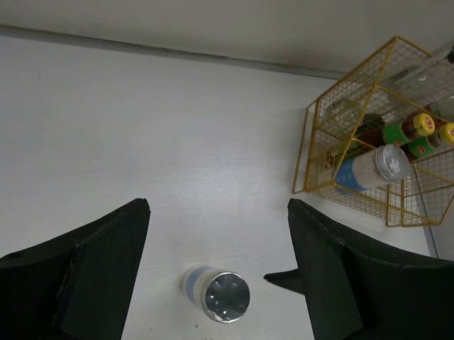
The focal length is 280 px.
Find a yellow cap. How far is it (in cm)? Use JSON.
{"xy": [423, 122], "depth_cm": 40.6}
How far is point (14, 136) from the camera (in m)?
0.42
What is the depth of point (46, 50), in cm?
46.4
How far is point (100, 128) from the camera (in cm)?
46.2
